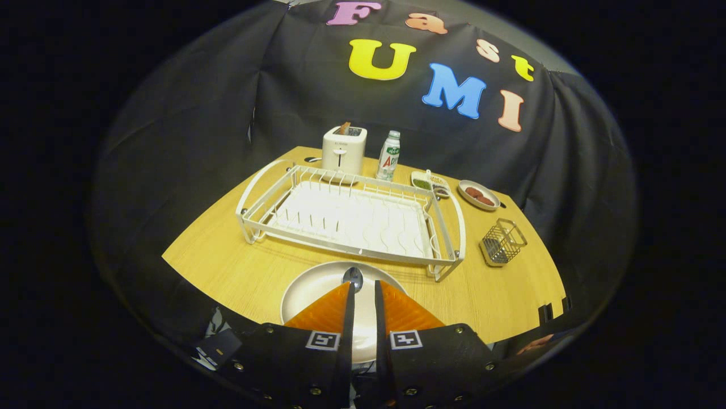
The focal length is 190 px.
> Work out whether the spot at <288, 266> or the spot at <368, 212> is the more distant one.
spot at <368, 212>
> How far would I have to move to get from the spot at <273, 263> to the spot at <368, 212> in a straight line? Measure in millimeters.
260
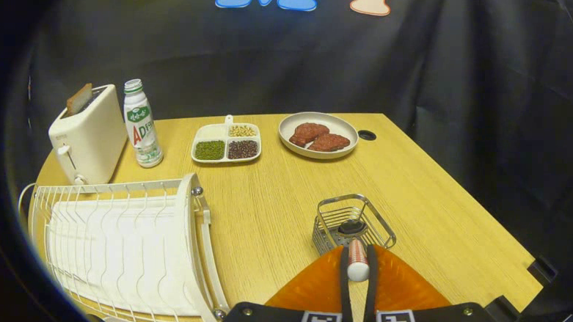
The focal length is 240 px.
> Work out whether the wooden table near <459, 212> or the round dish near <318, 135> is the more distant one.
round dish
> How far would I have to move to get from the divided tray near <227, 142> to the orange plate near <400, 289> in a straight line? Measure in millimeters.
496
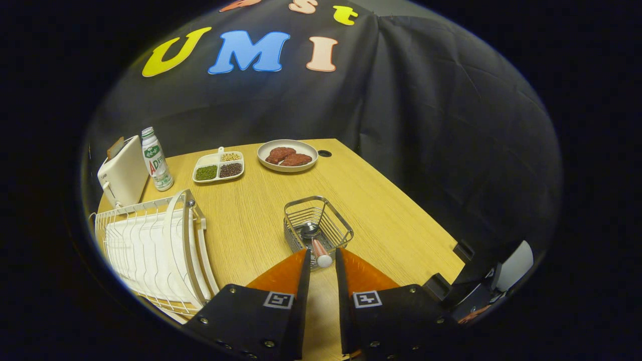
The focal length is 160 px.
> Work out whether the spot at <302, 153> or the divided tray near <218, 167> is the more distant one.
spot at <302, 153>
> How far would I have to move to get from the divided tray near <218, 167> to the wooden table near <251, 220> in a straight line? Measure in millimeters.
231
